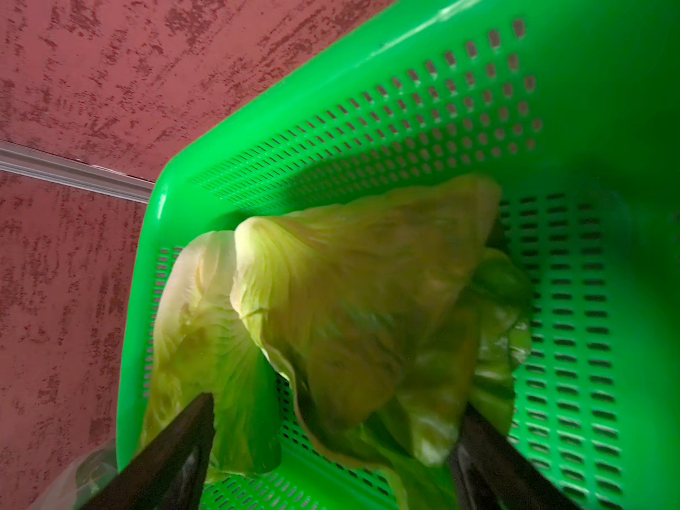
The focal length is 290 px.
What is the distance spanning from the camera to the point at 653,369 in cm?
12.2

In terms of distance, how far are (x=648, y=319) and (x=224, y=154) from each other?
234 millimetres

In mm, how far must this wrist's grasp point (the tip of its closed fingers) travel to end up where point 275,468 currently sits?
154

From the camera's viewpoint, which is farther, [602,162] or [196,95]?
[196,95]

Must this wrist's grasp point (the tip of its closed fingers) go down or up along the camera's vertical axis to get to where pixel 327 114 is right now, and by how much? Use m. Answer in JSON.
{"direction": "up", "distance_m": 0.116}

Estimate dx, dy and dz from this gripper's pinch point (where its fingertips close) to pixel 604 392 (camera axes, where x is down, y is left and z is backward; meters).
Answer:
(0.006, -0.119, -0.036)

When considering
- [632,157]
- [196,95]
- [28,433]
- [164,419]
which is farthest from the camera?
[28,433]

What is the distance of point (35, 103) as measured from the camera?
326 mm

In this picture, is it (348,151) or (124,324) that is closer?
(348,151)

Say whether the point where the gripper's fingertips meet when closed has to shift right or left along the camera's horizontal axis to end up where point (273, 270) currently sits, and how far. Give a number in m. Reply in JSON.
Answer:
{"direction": "left", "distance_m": 0.025}

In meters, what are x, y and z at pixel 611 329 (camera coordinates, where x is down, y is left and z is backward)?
(0.030, -0.117, -0.132)

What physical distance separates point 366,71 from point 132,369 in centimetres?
29.2

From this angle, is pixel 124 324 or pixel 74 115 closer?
pixel 74 115

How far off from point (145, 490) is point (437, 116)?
0.16 metres

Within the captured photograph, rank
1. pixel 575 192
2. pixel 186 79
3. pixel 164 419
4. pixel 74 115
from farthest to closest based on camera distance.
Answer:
1. pixel 74 115
2. pixel 186 79
3. pixel 164 419
4. pixel 575 192

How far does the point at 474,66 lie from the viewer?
112 millimetres

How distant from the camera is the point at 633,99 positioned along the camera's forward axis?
0.338 feet

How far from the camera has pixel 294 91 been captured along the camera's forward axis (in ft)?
0.46

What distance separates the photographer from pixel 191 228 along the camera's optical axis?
0.911 feet

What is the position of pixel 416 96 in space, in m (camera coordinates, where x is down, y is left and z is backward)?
(-0.066, -0.034, -0.128)

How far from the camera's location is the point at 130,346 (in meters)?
0.25

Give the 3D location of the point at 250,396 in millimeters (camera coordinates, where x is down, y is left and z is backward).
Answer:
(91, 63, -196)

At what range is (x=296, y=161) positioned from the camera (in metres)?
0.19

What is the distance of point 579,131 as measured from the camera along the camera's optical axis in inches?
4.97

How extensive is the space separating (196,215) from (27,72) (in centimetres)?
24.2

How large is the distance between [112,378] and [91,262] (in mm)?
203

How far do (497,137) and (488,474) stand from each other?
129mm
